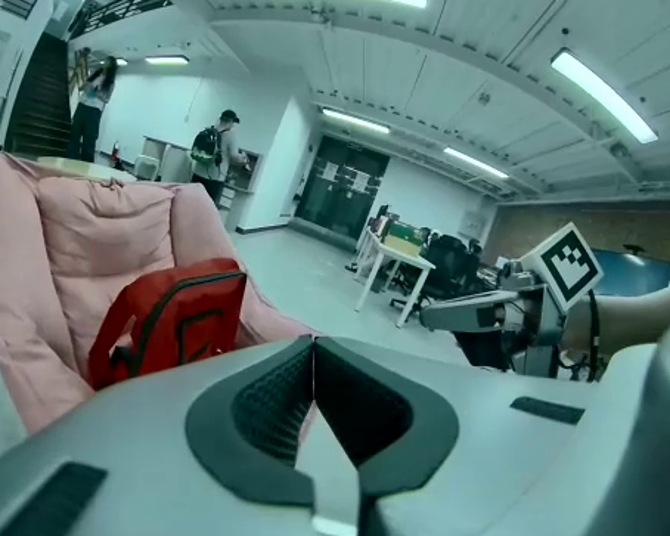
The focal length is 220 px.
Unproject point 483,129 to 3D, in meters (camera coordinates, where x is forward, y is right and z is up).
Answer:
(2.780, 2.393, 2.060)

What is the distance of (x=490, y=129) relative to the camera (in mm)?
2676

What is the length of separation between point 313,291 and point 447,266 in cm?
179.3

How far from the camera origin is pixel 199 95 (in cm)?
283.1

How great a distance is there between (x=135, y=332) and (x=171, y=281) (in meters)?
0.087

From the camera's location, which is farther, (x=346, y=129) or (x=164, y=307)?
(x=346, y=129)

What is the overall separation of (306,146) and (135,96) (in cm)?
410.9

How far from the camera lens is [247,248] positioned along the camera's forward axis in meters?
2.916

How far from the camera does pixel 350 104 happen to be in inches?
134.53

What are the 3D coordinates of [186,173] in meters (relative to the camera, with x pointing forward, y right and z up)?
(2.916, -2.393, 1.483)

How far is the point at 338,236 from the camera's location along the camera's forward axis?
497.0cm

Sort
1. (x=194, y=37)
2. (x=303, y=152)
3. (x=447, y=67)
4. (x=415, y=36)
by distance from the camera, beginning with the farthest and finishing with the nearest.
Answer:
1. (x=303, y=152)
2. (x=194, y=37)
3. (x=447, y=67)
4. (x=415, y=36)

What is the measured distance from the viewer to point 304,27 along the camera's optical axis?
159.8cm

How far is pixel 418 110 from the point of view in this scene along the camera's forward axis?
3020 millimetres

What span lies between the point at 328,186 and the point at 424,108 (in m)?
2.530

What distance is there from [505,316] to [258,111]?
3.955 meters

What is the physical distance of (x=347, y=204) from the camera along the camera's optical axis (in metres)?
4.807

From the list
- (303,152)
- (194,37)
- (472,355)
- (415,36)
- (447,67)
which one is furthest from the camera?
(303,152)

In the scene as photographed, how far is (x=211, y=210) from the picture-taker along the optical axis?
2.120 ft

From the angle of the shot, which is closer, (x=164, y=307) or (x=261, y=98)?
(x=164, y=307)

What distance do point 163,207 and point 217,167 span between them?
246.4 cm

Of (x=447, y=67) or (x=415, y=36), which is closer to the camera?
(x=415, y=36)

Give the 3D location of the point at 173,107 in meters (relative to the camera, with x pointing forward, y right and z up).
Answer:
(2.872, -3.028, 2.978)
